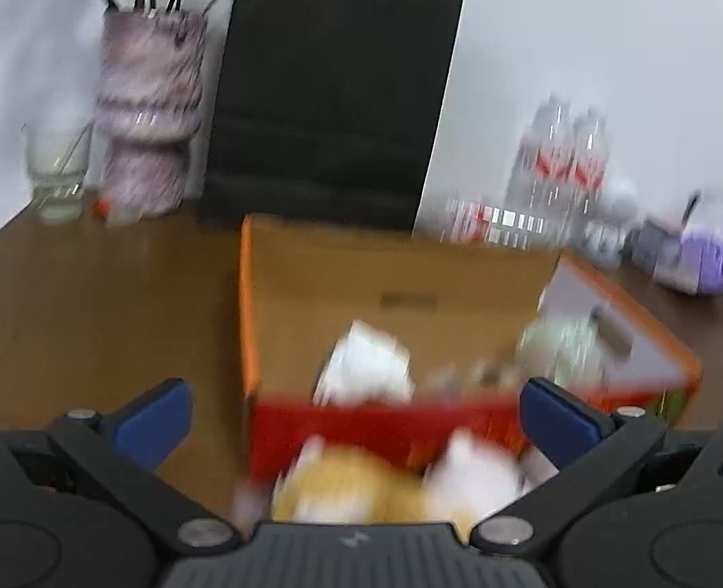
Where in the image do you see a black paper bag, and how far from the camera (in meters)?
(334, 92), 0.548 meters

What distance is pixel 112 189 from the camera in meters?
0.57

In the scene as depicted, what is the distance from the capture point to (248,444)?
26.1 centimetres

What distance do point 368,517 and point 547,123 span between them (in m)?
0.65

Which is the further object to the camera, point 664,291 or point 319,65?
point 664,291

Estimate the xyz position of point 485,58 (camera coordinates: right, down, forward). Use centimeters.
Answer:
(17.7, -33.0, 66.0)

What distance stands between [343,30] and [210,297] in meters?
0.32

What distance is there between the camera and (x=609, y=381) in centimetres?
37.9

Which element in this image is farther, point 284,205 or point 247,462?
point 284,205

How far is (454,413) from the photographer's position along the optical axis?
0.27 meters

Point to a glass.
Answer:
[59, 171]

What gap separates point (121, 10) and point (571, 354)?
56.3cm

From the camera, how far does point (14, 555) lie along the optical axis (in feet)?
0.16

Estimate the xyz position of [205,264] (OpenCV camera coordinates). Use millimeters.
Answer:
(-159, -29, 509)

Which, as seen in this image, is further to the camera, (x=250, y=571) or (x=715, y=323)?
(x=715, y=323)

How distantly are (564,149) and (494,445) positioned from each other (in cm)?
54.1

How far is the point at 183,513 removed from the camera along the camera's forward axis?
0.217 feet

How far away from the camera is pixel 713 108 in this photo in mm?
738

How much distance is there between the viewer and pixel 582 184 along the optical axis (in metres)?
0.71
